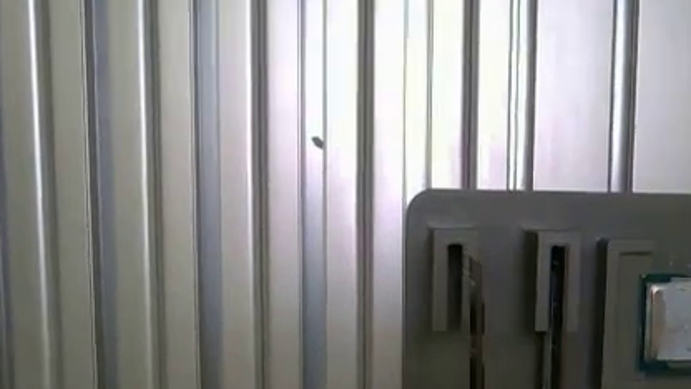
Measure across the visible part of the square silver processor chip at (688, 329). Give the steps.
Actual size ≈ 3.3 cm
Edge pixels: (688, 276), (688, 366)
Apparent size = 366 - 276 = 90 px
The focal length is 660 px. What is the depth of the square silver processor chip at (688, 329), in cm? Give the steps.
Depth = focal length * actual size / apparent size = 660 * 3.3 / 90 = 24.2 cm
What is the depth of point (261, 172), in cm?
24.7
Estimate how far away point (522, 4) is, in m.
0.246
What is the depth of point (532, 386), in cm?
25.0
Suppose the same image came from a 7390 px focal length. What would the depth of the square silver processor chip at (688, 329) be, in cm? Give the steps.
Depth = focal length * actual size / apparent size = 7390 * 3.3 / 90 = 271.0 cm
